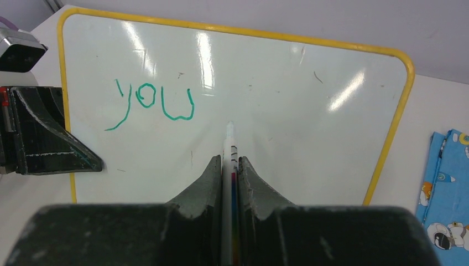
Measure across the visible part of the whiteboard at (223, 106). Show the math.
Physical span ≈ 35.3 cm
Edge pixels: (64, 105), (403, 108)
Span in the image = sqrt((403 - 64)^2 + (108 - 105)^2) = 339 px
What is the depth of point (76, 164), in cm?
27.6
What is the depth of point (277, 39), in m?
0.219
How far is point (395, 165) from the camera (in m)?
0.409
